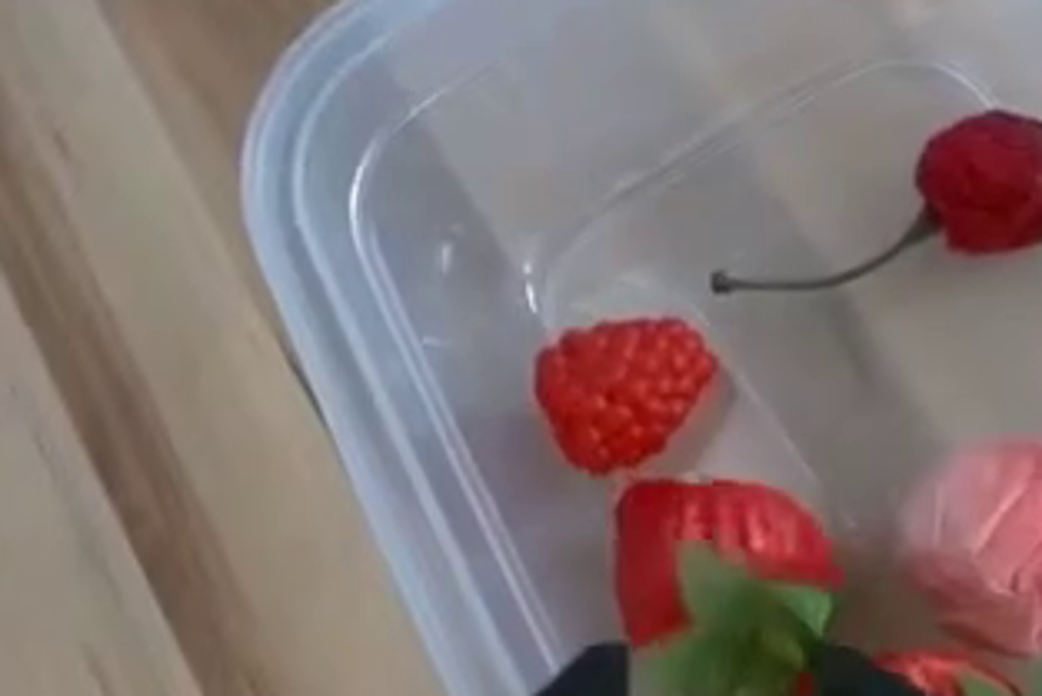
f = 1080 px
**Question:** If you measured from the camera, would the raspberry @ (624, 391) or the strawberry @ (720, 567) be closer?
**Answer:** The strawberry

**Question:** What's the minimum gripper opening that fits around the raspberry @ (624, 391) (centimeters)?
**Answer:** 2.7 centimeters

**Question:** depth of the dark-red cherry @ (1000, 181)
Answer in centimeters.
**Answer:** 15.5 centimeters

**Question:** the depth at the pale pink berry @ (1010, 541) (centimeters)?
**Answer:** 14.4 centimeters

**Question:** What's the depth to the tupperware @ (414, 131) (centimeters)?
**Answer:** 14.7 centimeters

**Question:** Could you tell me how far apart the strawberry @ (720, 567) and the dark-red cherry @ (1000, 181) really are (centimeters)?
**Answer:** 7.4 centimeters

